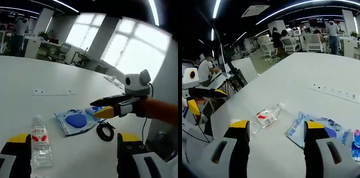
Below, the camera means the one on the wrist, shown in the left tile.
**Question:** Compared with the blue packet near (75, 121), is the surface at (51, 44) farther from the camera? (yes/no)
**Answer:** yes

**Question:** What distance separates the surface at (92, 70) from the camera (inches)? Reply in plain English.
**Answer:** In this image, the depth of the surface at (92, 70) is roughly 64.5 inches.

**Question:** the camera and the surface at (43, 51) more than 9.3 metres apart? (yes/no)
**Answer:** no

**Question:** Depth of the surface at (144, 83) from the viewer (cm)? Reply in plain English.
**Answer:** Seen from the camera, the surface at (144, 83) lies at a depth of 23.8 centimetres.

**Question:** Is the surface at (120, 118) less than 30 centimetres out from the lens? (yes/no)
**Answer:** no

